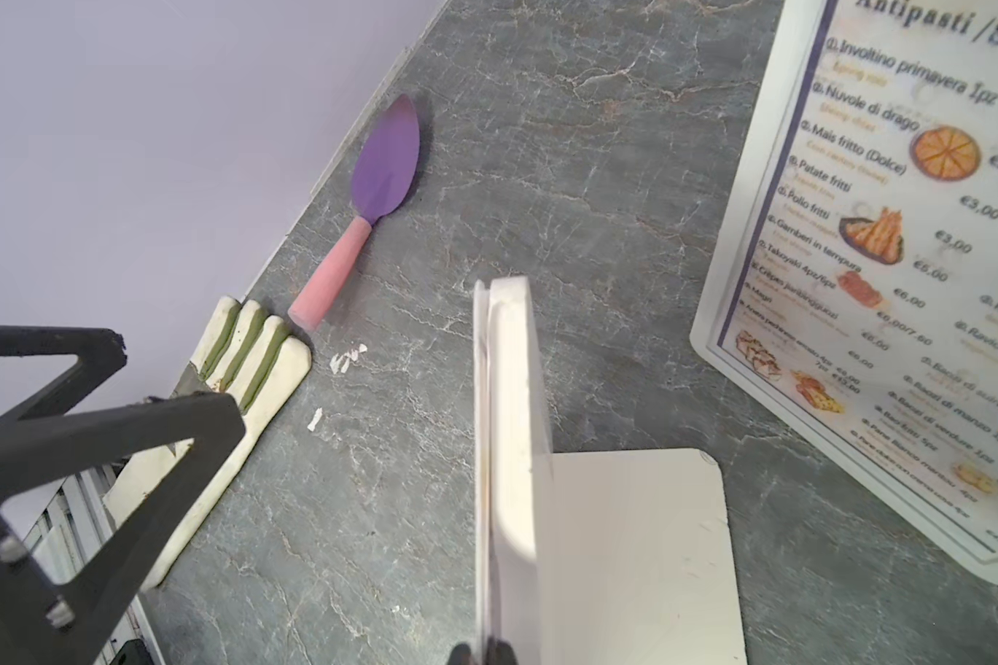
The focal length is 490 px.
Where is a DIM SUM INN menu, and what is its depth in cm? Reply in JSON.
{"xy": [935, 304], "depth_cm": 15.9}
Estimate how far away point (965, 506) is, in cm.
19.9
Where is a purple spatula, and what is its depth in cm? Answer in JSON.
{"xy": [386, 164], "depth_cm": 43.0}
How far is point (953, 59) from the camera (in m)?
0.12
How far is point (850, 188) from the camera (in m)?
0.16
